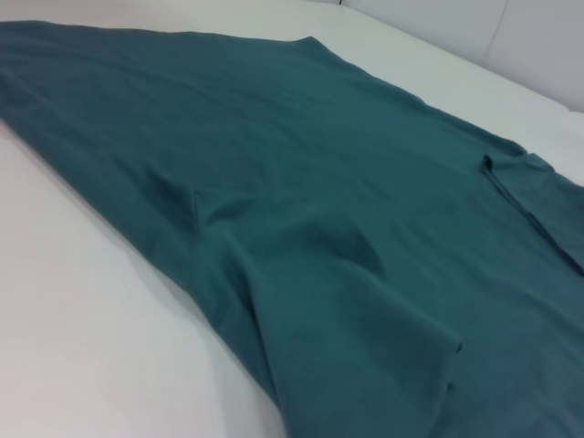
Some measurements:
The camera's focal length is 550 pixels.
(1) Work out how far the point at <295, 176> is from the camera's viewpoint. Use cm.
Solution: Approx. 45.4 cm
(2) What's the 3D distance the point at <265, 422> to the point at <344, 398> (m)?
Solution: Approx. 0.040 m
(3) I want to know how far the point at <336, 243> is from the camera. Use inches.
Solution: Approx. 14.7 in
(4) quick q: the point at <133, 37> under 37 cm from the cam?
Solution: No
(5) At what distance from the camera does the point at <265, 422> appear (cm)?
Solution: Approx. 24.9 cm
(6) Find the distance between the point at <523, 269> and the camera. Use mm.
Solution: Approx. 406 mm
